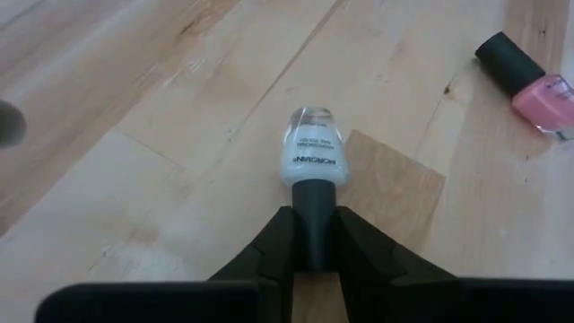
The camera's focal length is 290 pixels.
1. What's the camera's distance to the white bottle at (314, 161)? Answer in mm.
97 mm
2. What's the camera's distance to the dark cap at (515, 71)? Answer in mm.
120 mm
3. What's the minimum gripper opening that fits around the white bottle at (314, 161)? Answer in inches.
0.8 in
